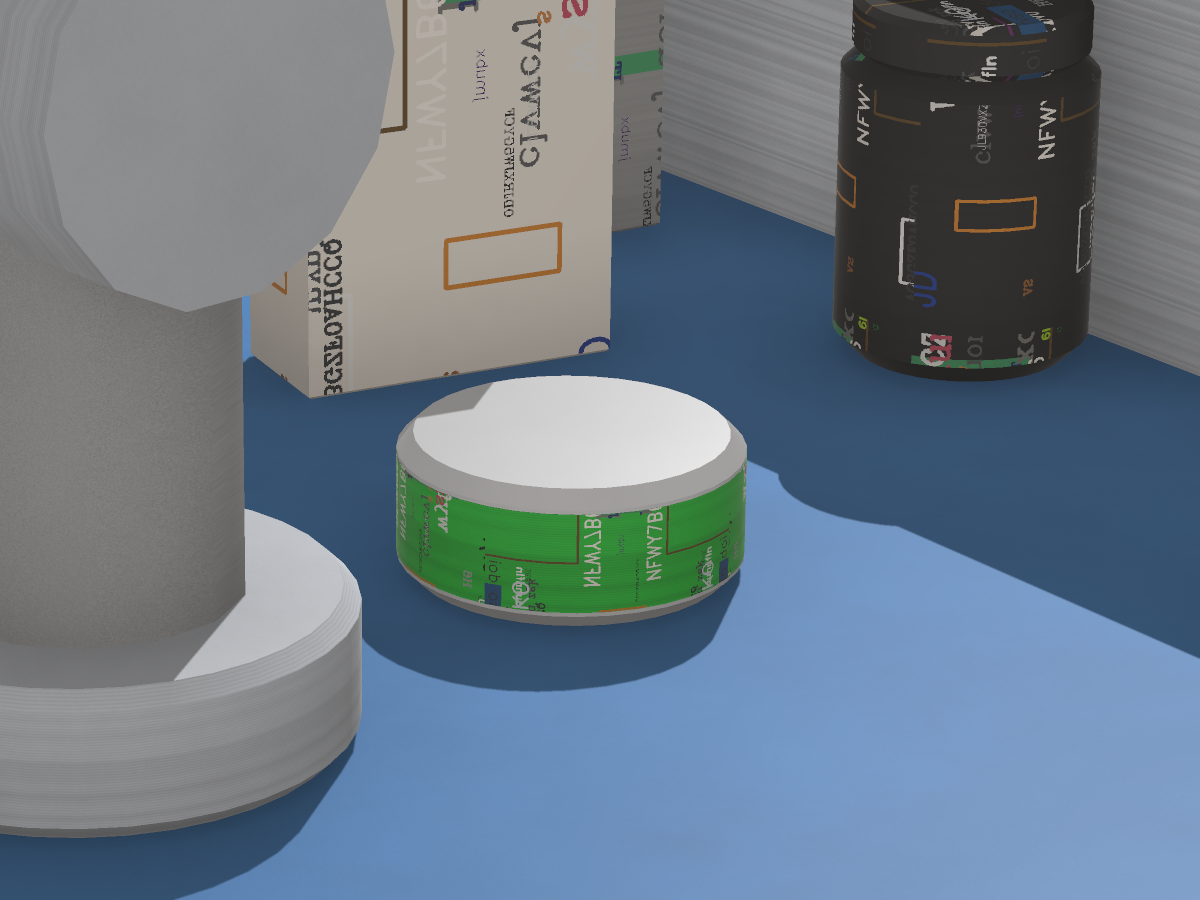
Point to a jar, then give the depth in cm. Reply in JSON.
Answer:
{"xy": [966, 185], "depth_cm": 135.0}

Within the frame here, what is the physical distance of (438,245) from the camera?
135.9 centimetres

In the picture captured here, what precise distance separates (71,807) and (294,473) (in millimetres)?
225

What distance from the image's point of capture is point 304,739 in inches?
44.07

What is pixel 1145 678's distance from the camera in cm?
119.2

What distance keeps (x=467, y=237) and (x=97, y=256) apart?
0.32 meters

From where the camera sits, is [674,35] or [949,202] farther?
[674,35]

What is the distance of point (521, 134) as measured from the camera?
1.36m

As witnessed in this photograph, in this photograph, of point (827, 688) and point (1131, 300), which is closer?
point (827, 688)

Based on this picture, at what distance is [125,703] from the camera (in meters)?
1.09

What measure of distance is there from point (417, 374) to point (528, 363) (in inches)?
1.32

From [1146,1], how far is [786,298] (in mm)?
140

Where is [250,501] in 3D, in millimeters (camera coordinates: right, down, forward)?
(-88, 13, 1288)

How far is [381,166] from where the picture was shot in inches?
52.86

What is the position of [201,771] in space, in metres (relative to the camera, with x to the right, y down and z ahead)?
(-0.086, 0.069, 1.101)

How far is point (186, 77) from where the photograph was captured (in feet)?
3.46

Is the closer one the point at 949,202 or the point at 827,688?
the point at 827,688

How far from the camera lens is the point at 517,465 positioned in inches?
47.91
